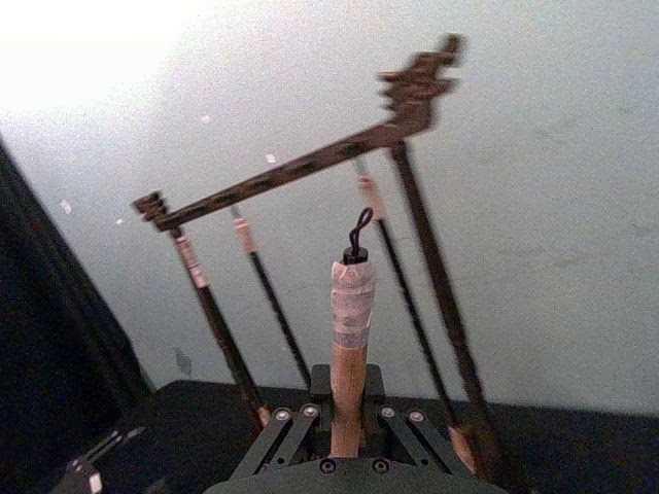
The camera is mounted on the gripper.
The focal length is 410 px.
The depth of point (446, 57) is 0.202 m.
The nearer to the camera, of point (231, 310) and point (553, 144), is point (553, 144).
Measured from the camera, the closer of point (301, 228) and point (584, 114) is point (584, 114).
The distance from the camera to point (440, 351) is 0.493 m.
